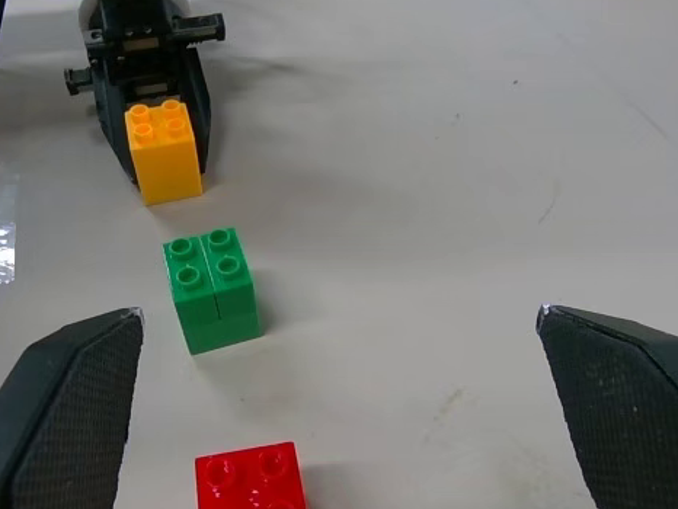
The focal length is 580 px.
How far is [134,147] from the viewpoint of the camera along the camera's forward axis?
10.26 inches

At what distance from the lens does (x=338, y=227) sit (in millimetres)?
280

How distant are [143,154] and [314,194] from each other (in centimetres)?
8.7

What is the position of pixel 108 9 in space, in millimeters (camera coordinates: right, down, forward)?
(-122, -130, 294)

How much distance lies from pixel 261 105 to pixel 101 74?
0.306ft

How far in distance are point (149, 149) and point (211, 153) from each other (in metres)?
0.058

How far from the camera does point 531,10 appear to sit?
1.444ft

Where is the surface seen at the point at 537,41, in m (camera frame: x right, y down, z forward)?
(0.135, -0.146, 0.408)

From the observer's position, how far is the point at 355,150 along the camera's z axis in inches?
12.59

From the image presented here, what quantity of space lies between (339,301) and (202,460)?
10.3 centimetres

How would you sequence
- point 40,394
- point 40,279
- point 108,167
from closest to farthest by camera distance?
point 40,394 → point 40,279 → point 108,167

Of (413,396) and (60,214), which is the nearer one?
(413,396)

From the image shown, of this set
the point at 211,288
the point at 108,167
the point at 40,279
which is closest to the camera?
the point at 211,288

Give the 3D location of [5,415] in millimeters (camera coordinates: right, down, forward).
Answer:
(-38, 18, 62)

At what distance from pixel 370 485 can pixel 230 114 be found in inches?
9.05

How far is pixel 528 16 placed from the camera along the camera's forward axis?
434mm

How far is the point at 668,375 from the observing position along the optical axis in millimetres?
74

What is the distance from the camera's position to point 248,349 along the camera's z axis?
233 mm

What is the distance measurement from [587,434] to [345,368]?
0.475ft

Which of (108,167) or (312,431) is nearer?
(312,431)

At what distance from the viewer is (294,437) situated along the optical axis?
0.685 feet

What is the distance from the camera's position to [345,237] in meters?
0.276

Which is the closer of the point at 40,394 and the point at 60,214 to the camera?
the point at 40,394
